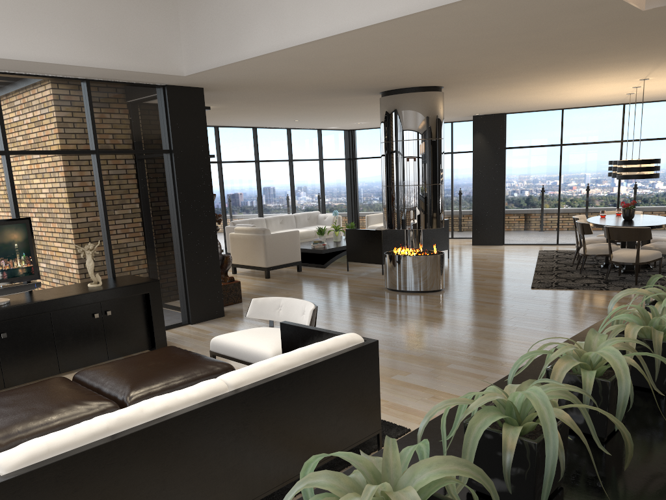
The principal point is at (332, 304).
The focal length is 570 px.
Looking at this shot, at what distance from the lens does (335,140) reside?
555 inches

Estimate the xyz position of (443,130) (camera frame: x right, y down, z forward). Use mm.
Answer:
(1472, -2329, 7668)

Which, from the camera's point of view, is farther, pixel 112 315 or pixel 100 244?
pixel 100 244

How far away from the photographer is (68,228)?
5843 millimetres

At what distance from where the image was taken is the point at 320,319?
6.89m

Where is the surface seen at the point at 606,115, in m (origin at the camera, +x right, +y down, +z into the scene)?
(5.35, -3.70, 11.23)

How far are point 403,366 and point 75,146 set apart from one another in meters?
3.94

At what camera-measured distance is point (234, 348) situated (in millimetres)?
4526

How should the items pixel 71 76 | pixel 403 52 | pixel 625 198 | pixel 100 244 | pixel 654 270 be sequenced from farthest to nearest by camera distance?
pixel 625 198
pixel 654 270
pixel 100 244
pixel 71 76
pixel 403 52

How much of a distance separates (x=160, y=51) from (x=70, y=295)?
8.34 feet

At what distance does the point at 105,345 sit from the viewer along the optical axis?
5.54m

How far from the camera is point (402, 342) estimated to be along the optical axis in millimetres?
5817

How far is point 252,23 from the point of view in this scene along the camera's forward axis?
5038 millimetres

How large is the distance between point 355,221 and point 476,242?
3.46m

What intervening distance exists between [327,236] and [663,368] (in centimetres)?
1153

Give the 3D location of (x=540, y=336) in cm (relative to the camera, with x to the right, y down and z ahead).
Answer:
(209, 31, 578)

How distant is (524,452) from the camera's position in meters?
1.03

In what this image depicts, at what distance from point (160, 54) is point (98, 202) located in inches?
64.4

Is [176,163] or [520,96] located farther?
[520,96]

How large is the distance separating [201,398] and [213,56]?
4.11 meters

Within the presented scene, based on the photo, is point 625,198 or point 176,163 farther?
point 625,198

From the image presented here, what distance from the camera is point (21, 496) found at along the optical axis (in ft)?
6.46

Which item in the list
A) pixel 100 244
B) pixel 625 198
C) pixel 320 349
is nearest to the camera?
pixel 320 349
